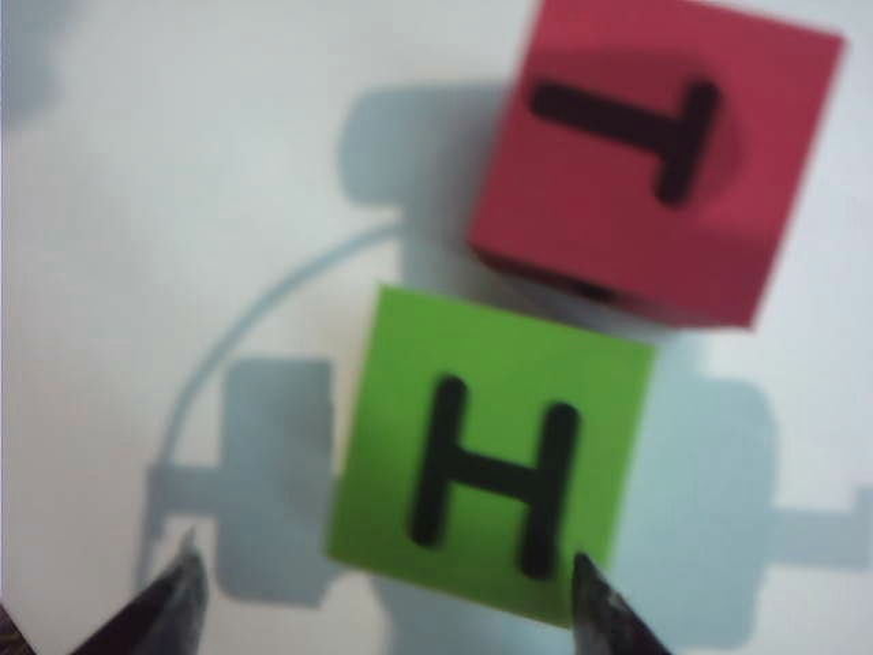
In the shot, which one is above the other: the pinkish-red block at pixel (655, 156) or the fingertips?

the pinkish-red block at pixel (655, 156)

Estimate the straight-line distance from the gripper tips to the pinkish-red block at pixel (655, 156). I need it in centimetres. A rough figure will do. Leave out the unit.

8

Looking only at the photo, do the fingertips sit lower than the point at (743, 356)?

yes

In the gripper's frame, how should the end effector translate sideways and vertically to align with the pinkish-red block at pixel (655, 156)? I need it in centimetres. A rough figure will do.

4 right; 5 up

